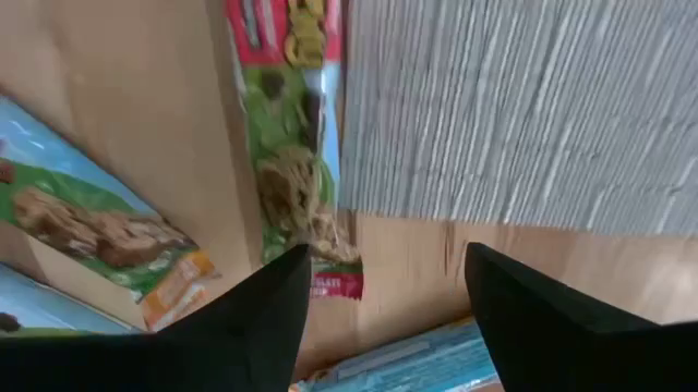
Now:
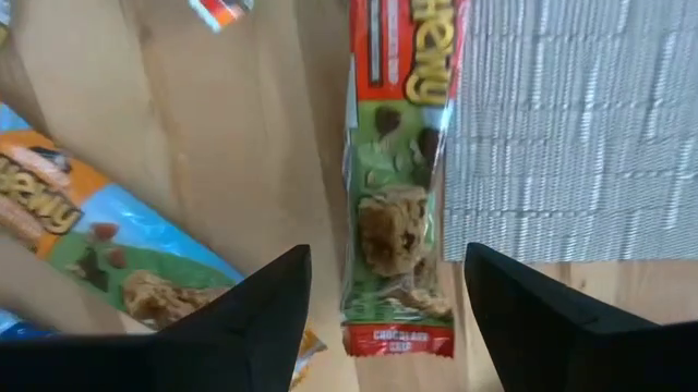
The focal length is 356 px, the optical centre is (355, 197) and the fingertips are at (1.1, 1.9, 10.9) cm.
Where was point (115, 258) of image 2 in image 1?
[3, 173]
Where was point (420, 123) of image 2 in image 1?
[302, 87]
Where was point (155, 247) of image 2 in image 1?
[47, 165]
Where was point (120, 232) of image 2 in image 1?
[9, 147]
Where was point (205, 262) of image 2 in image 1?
[102, 185]
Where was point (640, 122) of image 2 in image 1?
[529, 98]
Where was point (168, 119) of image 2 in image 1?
[62, 35]
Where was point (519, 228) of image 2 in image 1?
[410, 184]
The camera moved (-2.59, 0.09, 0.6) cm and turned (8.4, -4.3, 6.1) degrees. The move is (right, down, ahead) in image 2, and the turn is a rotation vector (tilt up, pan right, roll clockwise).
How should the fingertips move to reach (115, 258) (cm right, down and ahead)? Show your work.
Same point in image 1: (3, 173)
Lens distortion: small
Without the rotation = (3, 173) rotated by (-8.4, 4.3, -6.1) degrees = (52, 259)
Disparity in x = 52 - 115 = -63 px
Pixels from centre = 52 - 355 = -303 px
Depth = (focal length * move right - pixels from centre * move ahead) / disparity = (356 * (-2.59) - (-303) * 0.6) / (-63) = (-922.04 - (-181.8)) / (-63) = -740.24 / (-63) = 11.7 cm
Right of the camera = (x - centre x) * depth / focal length = (115 - 355) * 11.7 / 356 = -7.9 cm
Down from the camera = (y - centre y) * depth / focal length = (258 - 197) * 11.7 / 356 = 2.0 cm
From the fingertips = (right, down, depth) - fingertips = (-7.9, 2.0, 11.7) - (1.1, 1.9, 10.9) = (-9.0, 0.1, 0.8) cm
Would the fingertips close on that exact spot? no
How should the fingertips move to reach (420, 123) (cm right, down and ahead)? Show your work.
Same point in image 1: (302, 87)
Lens distortion: small
Without the rotation = (302, 87) rotated by (-8.4, 4.3, -6.1) degrees = (322, 147)
Disparity in x = 322 - 420 = -98 px
Pixels from centre = 322 - 355 = -33 px
Depth = (focal length * move right - pixels from centre * move ahead) / disparity = (356 * (-2.59) - (-33) * 0.6) / (-98) = (-922.04 - (-19.8)) / (-98) = -902.24 / (-98) = 9.2 cm
Right of the camera = (x - centre x) * depth / focal length = (420 - 355) * 9.2 / 356 = 1.7 cm
Down from the camera = (y - centre y) * depth / focal length = (123 - 197) * 9.2 / 356 = -1.9 cm
From the fingertips = (right, down, depth) - fingertips = (1.7, -1.9, 9.2) - (1.1, 1.9, 10.9) = (0.6, -3.8, -1.7) cm
Would the fingertips close on that exact spot? no
